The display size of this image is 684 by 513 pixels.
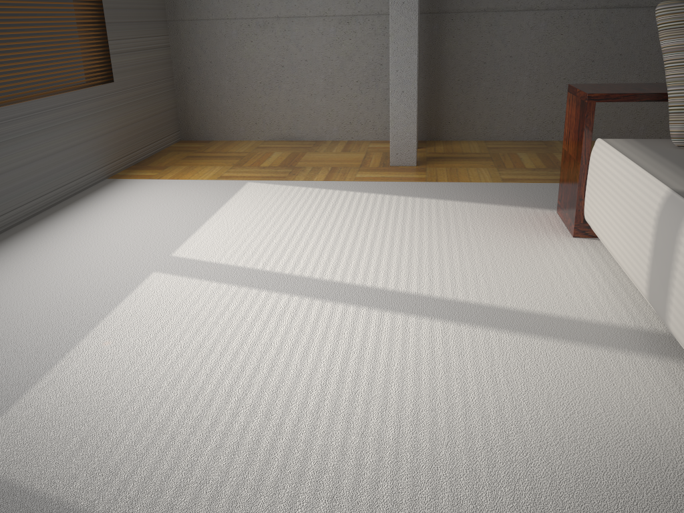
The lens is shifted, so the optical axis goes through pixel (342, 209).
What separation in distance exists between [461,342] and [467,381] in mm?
232

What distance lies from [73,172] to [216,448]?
2.89 metres

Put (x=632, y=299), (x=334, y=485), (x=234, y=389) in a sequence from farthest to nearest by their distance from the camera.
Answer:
1. (x=632, y=299)
2. (x=234, y=389)
3. (x=334, y=485)

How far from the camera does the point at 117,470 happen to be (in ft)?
4.97

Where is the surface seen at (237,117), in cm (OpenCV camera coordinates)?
(-97, -86, 549)

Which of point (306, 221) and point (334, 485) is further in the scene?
point (306, 221)

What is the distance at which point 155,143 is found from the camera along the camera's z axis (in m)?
5.12

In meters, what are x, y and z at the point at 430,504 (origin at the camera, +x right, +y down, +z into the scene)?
(0.21, 0.69, 1.38)

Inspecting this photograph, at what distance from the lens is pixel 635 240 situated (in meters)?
2.17

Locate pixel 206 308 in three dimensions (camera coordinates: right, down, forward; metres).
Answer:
(-0.54, 0.40, 2.35)

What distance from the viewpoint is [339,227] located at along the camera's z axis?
3.20 meters

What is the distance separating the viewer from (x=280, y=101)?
5.39 m

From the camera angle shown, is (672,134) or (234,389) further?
(672,134)

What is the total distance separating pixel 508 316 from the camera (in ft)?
7.28

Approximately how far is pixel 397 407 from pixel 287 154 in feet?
11.2

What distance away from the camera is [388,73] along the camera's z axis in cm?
518

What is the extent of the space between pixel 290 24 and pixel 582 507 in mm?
4560

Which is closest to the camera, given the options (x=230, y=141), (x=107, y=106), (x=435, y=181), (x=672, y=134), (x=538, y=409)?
(x=538, y=409)

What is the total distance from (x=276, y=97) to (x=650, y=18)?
3.20 m

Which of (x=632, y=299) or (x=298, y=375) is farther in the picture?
(x=632, y=299)

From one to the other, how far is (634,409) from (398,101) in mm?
2977

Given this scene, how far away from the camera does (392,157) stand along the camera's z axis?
4440 millimetres

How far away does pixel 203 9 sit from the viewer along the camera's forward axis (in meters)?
5.22
